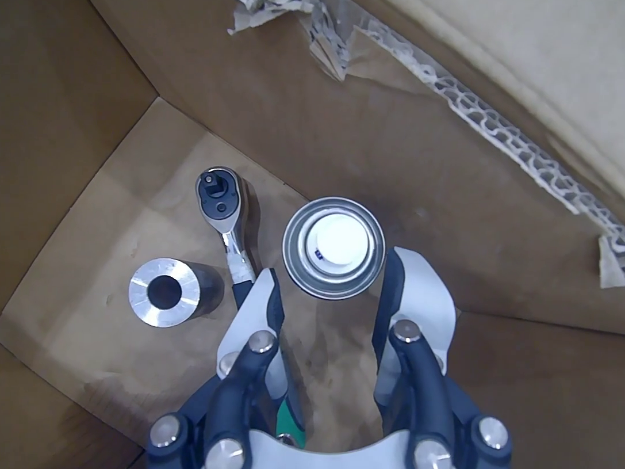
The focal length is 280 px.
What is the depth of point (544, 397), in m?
0.126
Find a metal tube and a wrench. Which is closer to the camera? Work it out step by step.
Metal tube: at (165, 293), depth ≈ 15.8 cm
Wrench: at (217, 197), depth ≈ 18.1 cm
Compare the depths: 15.8 < 18.1
Closer: metal tube
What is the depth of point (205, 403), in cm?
7.5
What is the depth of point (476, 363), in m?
0.181
